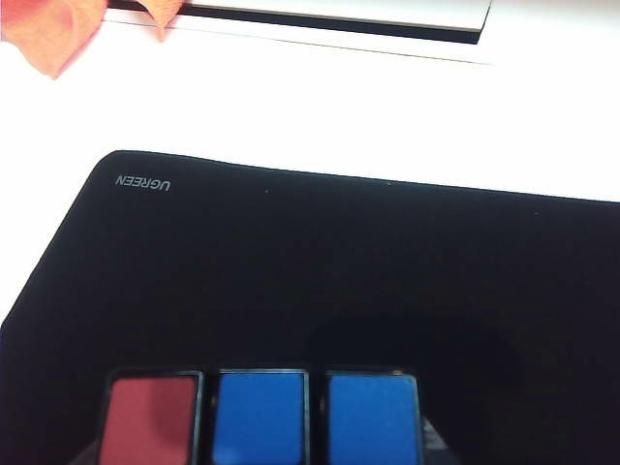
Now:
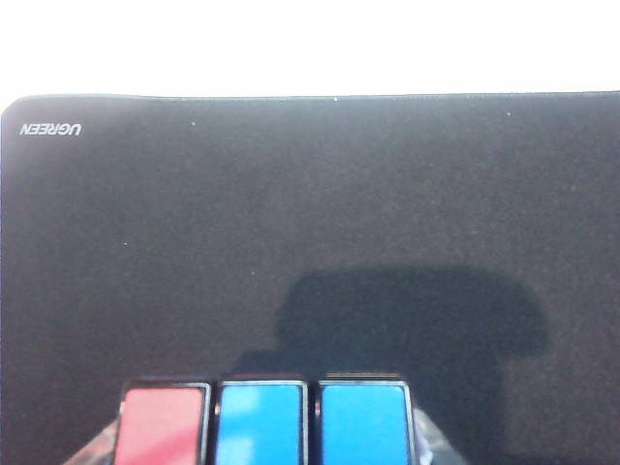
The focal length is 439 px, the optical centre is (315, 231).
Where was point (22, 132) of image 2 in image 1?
[117, 182]
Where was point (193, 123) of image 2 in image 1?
[266, 191]
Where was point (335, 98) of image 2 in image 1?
[388, 183]
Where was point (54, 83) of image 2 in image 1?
[142, 140]
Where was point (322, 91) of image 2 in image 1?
[374, 173]
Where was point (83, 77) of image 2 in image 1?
[168, 137]
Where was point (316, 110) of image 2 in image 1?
[369, 190]
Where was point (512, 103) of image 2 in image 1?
[536, 203]
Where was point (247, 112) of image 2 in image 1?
[310, 185]
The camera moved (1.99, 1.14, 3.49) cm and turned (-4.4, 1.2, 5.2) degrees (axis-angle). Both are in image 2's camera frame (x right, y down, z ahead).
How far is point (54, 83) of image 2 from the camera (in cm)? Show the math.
Same point in image 1: (142, 140)
Lens distortion: small
With the camera's turn undone = (142, 140) rotated by (4.4, -1.2, -5.2) degrees = (119, 120)
Disparity in x = 119 - 54 = 65 px
Pixels from centre = 119 - 315 = -196 px
Depth = (focal length * move right - pixels from centre * move ahead) / disparity = (439 * 1.99 - (-196) * 3.49) / 65 = (873.61 - (-684.04)) / 65 = 1557.65 / 65 = 24.0 cm
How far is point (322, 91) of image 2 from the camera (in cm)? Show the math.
Same point in image 1: (374, 173)
Lens distortion: small
With the camera's turn undone = (374, 173) rotated by (4.4, -1.2, -5.2) degrees = (358, 134)
Disparity in y = 134 - 91 = 43 px
Pixels from centre = 134 - 231 = -97 px
Depth = (focal length * move down - pixels from centre * move ahead) / disparity = (439 * 1.14 - (-97) * 3.49) / 43 = (500.46 - (-338.53)) / 43 = 838.99 / 43 = 19.5 cm
